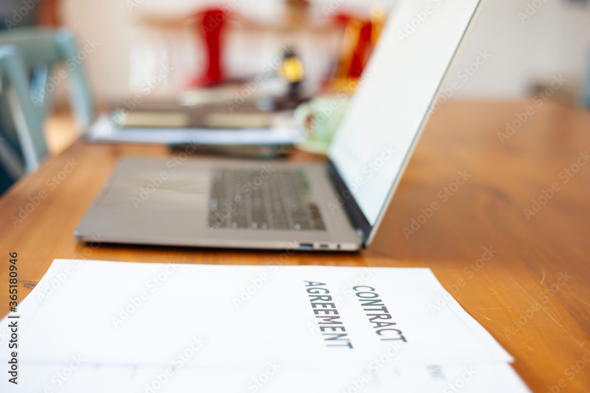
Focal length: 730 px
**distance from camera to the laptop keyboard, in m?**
Roughly 0.718 metres.

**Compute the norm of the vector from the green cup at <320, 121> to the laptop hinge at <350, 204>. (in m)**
Roughly 0.241 metres.

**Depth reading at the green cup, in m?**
Roughly 0.922 metres.

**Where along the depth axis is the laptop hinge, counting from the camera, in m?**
Roughly 0.705 metres.

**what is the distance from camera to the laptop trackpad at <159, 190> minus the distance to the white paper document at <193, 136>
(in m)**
Roughly -0.222 metres.

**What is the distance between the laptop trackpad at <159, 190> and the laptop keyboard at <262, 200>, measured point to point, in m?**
Roughly 0.102 metres.

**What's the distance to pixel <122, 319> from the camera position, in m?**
Roughly 0.551 metres.

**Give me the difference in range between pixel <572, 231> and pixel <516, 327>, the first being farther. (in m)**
Roughly 0.139 metres.

